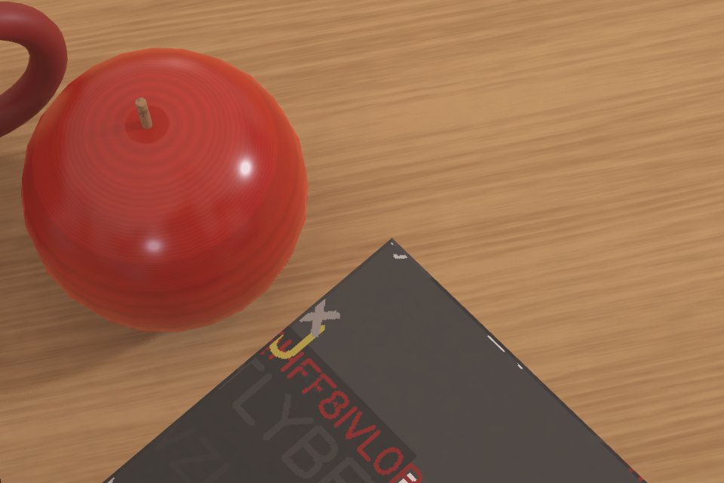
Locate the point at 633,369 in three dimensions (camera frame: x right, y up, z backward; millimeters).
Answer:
(71, -34, -407)

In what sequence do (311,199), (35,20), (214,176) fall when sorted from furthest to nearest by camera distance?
(311,199), (35,20), (214,176)

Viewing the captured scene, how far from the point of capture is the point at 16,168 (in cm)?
43.7

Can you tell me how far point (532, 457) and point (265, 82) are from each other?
0.25 m

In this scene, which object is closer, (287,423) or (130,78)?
(287,423)

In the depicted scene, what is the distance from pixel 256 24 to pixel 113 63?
82 millimetres

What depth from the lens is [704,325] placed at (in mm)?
412

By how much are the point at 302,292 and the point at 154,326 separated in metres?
0.05

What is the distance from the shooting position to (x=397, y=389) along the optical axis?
0.727 ft

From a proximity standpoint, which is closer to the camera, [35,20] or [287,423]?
[287,423]

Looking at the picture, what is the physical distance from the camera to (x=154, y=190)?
36.1 centimetres

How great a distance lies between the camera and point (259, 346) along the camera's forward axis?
0.41 meters

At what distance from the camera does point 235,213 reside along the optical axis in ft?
1.20

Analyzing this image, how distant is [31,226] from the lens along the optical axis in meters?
0.38

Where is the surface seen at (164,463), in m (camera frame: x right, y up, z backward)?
(-0.028, -0.031, -0.218)

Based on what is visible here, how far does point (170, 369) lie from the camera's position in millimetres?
410

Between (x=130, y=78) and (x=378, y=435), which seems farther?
(x=130, y=78)

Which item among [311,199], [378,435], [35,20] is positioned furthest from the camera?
[311,199]

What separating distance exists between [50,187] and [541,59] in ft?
0.51

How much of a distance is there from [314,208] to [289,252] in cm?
4.2

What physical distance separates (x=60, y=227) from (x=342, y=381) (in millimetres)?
164

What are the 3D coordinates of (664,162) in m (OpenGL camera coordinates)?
(0.085, 0.022, -0.434)

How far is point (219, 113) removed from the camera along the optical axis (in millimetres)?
370
